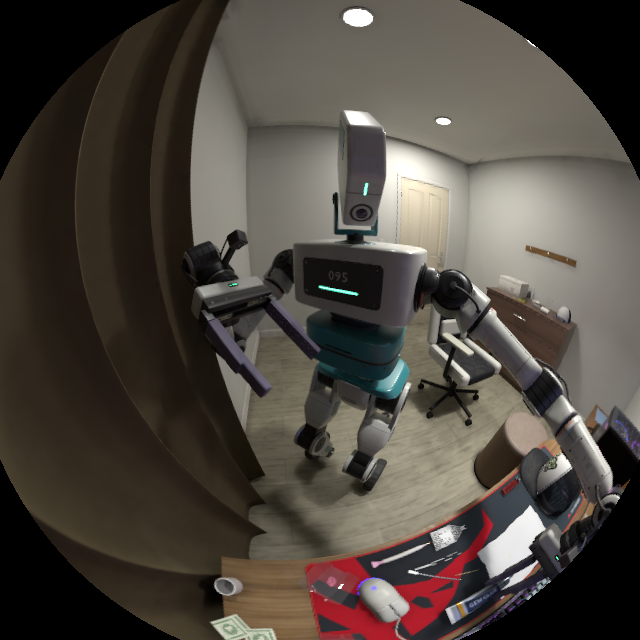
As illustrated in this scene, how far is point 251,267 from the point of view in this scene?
220.9 cm

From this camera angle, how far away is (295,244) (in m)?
0.505

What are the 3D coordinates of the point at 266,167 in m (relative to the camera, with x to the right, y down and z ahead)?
(-0.567, -1.616, 1.771)

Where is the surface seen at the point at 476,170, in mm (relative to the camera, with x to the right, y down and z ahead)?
(2229, -2129, 1855)

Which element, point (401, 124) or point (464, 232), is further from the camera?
point (464, 232)

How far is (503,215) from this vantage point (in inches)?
66.61

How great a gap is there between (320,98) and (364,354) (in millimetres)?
2075

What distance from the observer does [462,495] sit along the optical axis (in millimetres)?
736

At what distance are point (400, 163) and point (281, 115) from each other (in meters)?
1.473

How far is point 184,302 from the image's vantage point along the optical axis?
50.8cm

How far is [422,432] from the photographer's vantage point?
1254 mm

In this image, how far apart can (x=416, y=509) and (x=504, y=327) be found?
1.143 metres

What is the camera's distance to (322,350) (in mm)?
578

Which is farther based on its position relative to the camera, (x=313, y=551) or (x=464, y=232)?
(x=464, y=232)

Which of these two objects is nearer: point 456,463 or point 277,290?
point 277,290

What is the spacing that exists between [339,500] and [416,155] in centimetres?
342.0

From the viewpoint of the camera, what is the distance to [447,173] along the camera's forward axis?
2.004 m

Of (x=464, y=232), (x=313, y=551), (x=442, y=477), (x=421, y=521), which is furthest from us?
(x=464, y=232)

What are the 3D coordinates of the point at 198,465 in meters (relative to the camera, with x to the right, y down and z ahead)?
(-0.378, 0.453, 0.467)

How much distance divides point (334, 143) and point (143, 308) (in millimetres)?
2455

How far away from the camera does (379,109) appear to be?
119.4 centimetres

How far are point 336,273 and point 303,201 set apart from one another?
6.397 ft

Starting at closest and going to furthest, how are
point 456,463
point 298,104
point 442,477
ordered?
point 442,477 → point 456,463 → point 298,104
